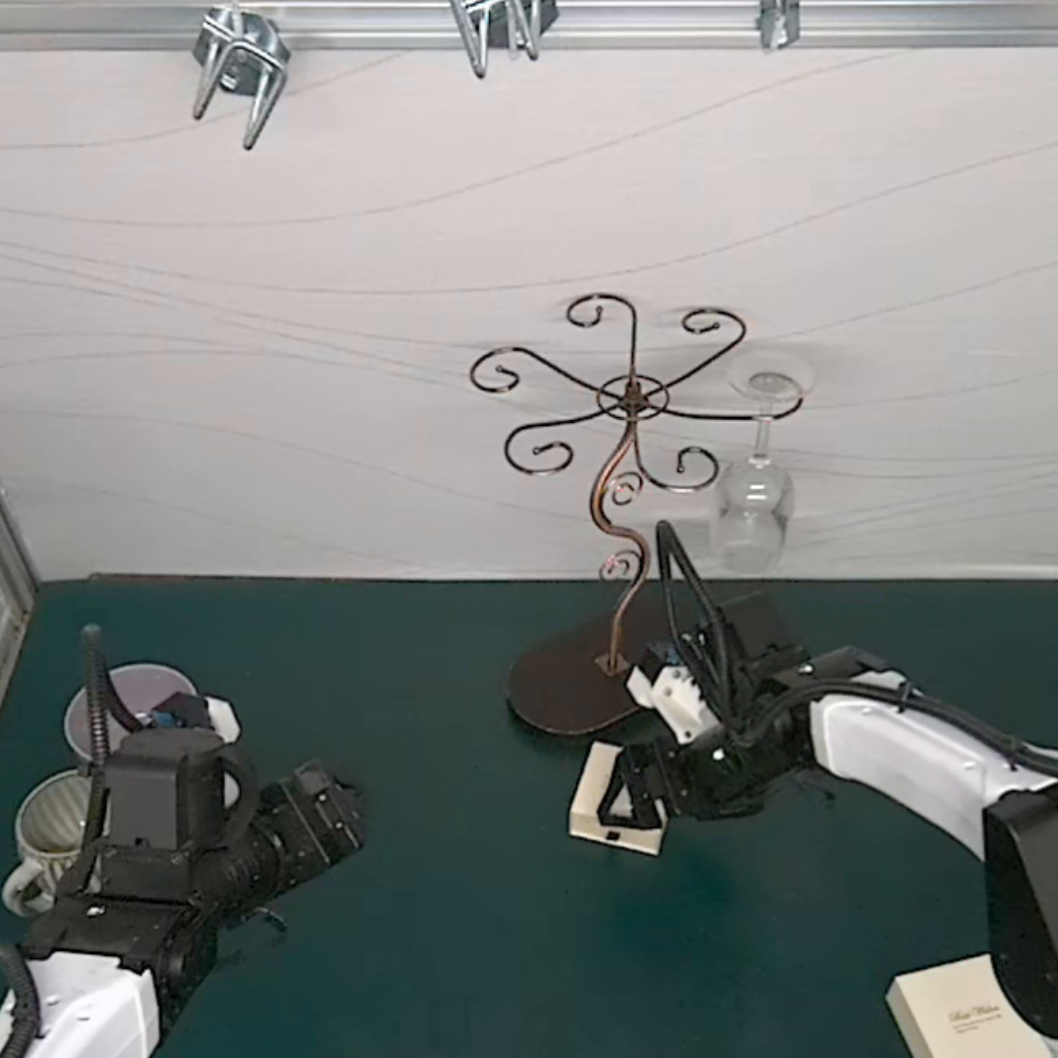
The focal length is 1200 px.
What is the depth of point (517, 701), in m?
1.132
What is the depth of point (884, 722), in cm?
72.8
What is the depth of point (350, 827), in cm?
78.3
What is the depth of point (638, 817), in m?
0.932
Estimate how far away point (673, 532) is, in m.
0.887
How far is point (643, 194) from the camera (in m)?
0.948
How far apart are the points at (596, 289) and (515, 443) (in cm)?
21.2
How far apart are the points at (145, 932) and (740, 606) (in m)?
0.470
